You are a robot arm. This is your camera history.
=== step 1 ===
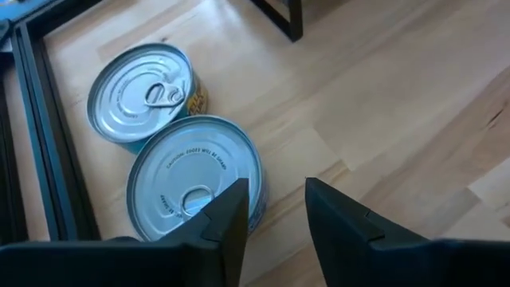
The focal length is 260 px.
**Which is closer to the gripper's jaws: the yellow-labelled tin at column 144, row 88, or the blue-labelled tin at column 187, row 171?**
the blue-labelled tin

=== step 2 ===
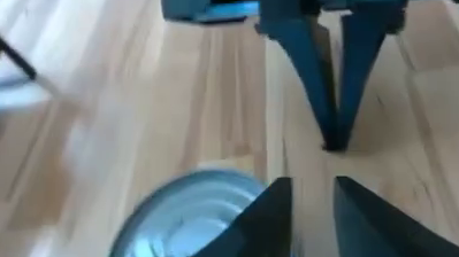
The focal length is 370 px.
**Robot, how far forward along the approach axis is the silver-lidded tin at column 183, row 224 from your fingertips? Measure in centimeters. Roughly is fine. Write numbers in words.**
four centimetres

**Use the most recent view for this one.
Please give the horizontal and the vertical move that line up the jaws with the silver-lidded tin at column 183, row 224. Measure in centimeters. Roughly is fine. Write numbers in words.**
left five centimetres, then down four centimetres

